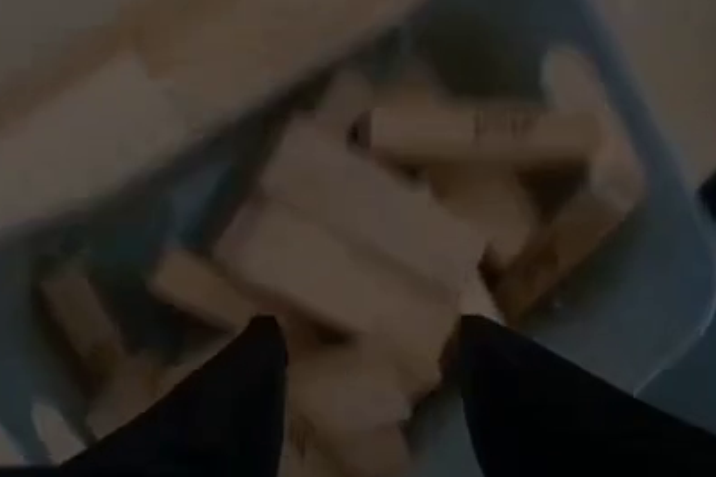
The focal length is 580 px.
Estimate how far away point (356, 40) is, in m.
0.238
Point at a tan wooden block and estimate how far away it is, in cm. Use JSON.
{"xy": [323, 180], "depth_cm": 17.3}
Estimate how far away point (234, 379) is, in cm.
7.5
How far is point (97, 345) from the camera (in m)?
0.184
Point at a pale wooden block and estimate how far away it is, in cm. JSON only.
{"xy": [323, 275], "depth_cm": 17.5}
